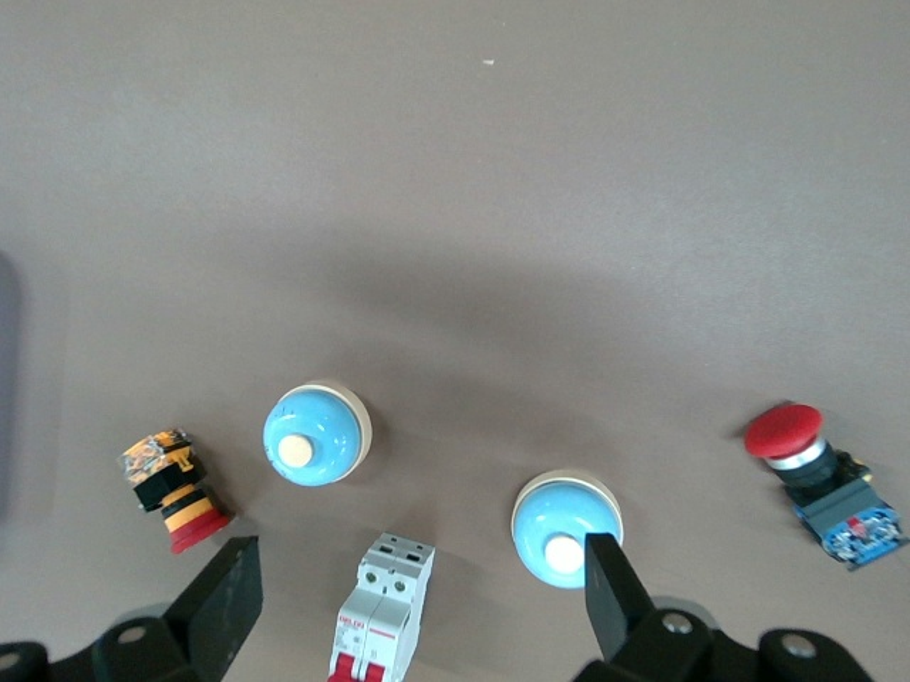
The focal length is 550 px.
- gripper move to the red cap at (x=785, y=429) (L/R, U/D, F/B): Right 17 cm, up 0 cm, forward 11 cm
